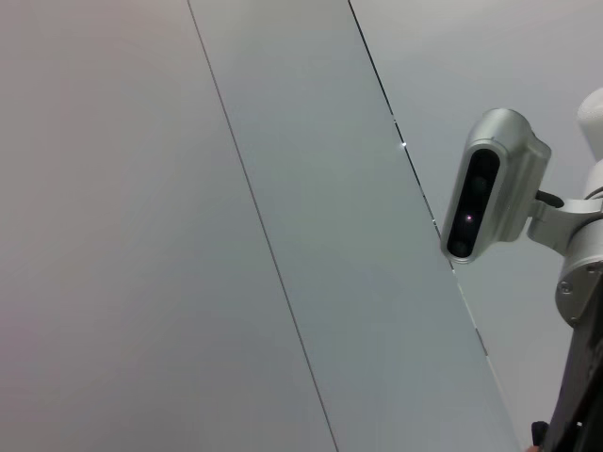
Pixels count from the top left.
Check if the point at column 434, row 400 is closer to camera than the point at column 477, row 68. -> yep
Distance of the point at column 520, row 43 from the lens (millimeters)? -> approx. 867 mm
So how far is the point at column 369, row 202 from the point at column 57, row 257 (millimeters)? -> approx. 495 mm
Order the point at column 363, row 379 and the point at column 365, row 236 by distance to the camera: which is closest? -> the point at column 363, row 379
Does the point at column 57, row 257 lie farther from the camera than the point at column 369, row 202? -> nope
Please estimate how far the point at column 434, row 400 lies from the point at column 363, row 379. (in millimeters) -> approx. 152 mm
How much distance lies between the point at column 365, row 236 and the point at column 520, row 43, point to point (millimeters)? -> approx. 378 mm
